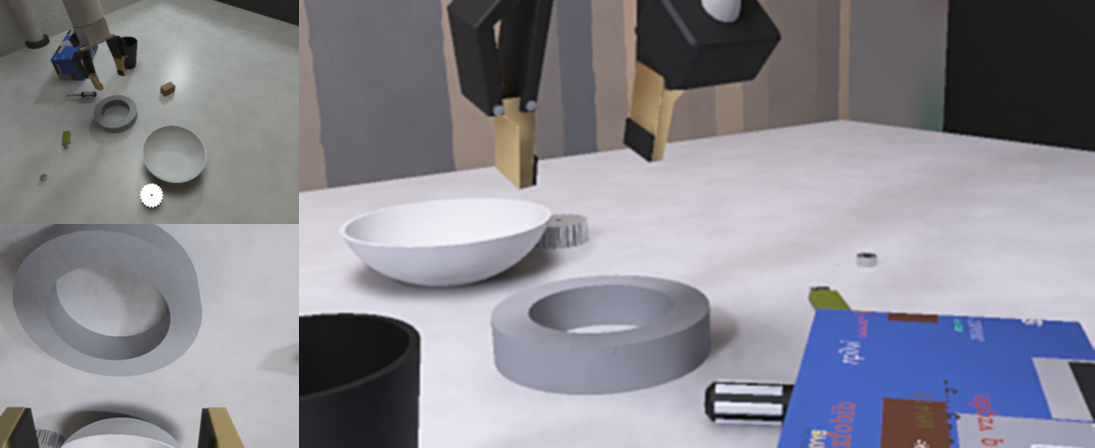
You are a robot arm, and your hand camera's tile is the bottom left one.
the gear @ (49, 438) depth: 32.7 centimetres
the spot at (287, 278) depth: 18.1 centimetres
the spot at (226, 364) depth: 24.1 centimetres
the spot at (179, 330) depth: 18.2 centimetres
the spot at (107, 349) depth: 21.2 centimetres
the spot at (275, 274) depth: 18.0 centimetres
